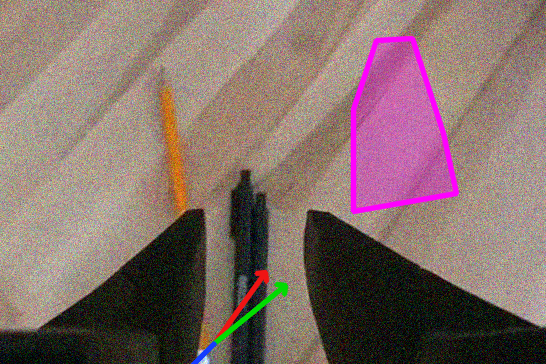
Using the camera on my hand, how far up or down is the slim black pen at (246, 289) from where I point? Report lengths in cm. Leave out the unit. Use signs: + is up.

-12

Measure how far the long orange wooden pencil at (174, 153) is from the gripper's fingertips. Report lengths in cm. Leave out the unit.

19

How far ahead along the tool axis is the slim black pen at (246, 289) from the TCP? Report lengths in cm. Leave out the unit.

14

